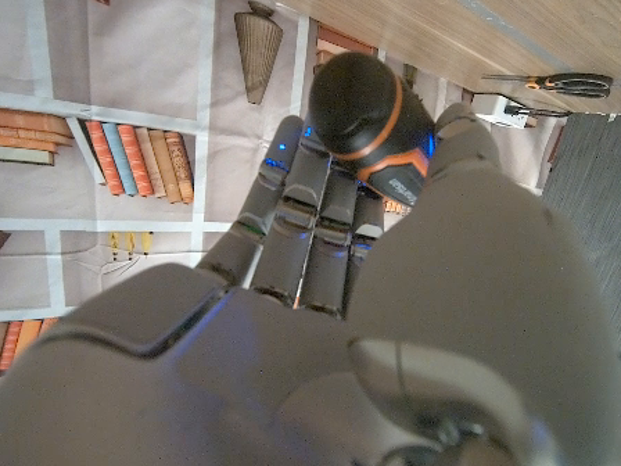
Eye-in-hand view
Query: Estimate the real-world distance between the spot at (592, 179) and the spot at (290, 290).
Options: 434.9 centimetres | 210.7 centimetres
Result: 210.7 centimetres
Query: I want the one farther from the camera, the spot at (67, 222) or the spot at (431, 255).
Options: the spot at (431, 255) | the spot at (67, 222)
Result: the spot at (67, 222)
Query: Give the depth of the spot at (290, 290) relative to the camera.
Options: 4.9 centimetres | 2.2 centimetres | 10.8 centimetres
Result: 10.8 centimetres
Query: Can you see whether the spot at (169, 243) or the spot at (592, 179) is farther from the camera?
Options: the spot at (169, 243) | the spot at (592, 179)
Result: the spot at (592, 179)
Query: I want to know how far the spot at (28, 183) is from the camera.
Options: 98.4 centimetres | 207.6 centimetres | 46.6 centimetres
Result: 46.6 centimetres
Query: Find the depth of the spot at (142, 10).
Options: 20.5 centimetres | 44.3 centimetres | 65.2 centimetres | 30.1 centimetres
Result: 44.3 centimetres
